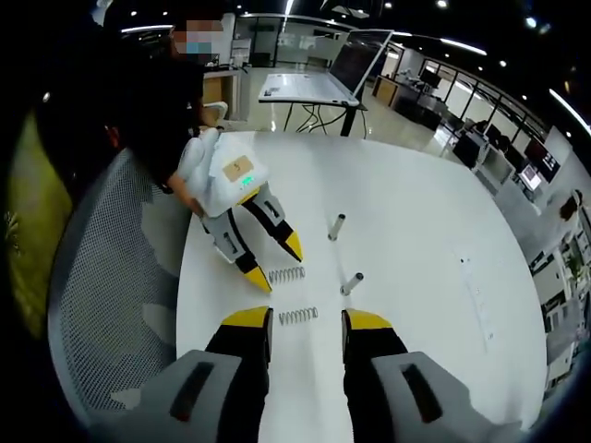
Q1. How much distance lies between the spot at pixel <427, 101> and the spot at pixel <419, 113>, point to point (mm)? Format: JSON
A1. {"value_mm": 434}

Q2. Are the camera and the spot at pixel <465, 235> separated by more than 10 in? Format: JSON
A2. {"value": true}

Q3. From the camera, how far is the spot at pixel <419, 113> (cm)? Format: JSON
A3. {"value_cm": 349.4}

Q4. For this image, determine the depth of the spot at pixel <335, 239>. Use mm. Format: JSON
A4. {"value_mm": 337}

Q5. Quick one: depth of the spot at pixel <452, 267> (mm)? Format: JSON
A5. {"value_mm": 338}

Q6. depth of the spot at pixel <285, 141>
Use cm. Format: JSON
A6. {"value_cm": 52.1}

